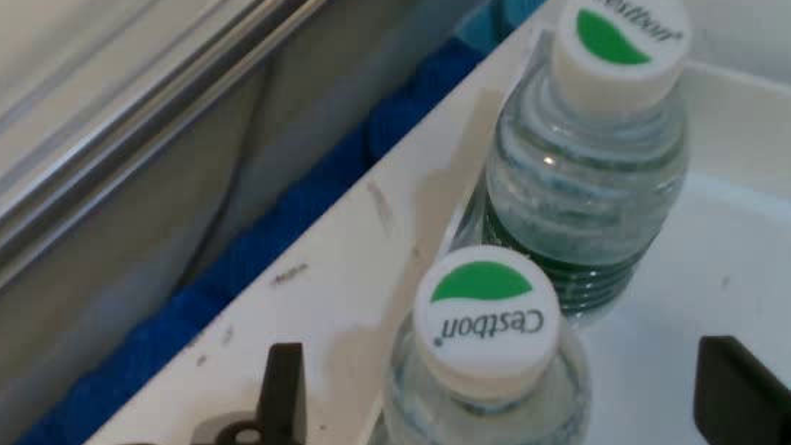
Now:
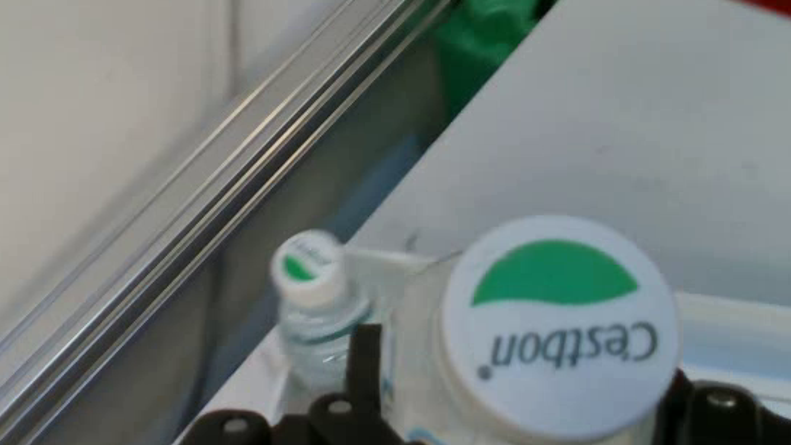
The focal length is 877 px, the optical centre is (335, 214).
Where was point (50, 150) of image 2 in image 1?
out of view
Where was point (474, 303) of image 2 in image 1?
moved
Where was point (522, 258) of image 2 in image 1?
moved
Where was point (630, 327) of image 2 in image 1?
moved
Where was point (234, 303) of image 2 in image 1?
[350, 85]
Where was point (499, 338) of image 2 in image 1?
moved
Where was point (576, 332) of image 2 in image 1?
moved
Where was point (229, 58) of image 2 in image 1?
out of view
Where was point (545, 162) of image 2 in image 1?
out of view
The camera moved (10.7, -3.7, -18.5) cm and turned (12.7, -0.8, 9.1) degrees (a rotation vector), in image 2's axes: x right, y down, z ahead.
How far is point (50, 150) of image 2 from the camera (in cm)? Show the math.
Match in image 1: out of view, so can't triangulate
Estimated depth ≈ 60.8 cm
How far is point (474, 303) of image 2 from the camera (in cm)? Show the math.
Match in image 1: it moved, so can't triangulate
Estimated depth ≈ 14.2 cm
